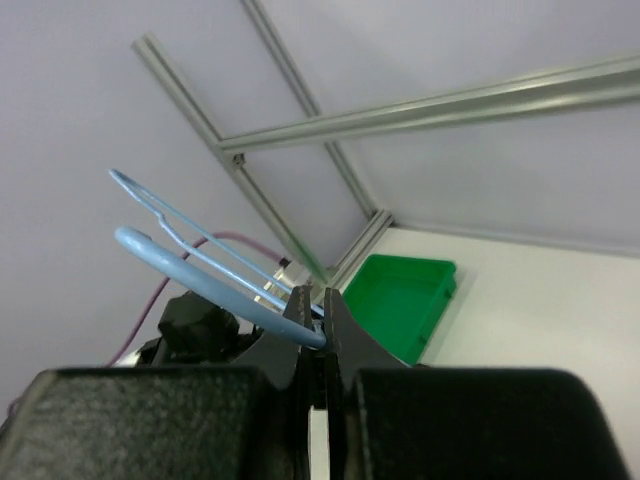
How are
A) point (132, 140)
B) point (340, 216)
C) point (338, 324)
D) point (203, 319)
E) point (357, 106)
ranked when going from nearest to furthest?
1. point (338, 324)
2. point (203, 319)
3. point (132, 140)
4. point (357, 106)
5. point (340, 216)

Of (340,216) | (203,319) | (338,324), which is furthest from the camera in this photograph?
(340,216)

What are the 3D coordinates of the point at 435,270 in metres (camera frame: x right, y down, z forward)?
(0.252, 0.059, 0.887)

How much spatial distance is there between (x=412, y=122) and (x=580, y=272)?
534 mm

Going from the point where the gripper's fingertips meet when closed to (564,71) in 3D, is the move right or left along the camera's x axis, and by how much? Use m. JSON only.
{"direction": "right", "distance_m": 0.194}

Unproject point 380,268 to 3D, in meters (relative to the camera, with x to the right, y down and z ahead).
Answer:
(0.145, 0.062, 1.010)

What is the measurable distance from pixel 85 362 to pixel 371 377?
89.6cm

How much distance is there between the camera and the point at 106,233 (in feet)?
2.455

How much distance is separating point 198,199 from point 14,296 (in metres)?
0.371

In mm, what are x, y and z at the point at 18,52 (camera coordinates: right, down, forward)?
(-493, -309, 625)

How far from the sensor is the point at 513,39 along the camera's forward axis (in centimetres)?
59.8

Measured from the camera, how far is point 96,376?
0.111ft

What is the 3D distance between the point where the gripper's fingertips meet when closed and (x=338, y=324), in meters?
0.045

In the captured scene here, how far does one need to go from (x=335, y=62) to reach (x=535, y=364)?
725mm

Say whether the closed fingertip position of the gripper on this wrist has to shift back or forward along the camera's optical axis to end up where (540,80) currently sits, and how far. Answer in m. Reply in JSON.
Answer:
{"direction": "forward", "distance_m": 0.173}

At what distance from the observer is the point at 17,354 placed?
2.276 ft

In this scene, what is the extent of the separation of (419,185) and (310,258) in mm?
333

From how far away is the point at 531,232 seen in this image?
0.864m

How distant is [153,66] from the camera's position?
0.732 m

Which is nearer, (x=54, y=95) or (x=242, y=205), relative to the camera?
(x=54, y=95)

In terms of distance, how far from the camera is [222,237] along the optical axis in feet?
2.908

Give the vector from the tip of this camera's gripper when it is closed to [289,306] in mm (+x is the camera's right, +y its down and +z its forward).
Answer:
(-9, 0, -28)

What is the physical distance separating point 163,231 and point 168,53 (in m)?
0.351

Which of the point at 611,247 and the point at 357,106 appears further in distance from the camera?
the point at 357,106

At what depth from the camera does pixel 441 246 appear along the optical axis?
3.288 feet

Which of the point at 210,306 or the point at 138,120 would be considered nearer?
the point at 210,306

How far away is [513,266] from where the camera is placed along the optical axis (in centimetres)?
83.6
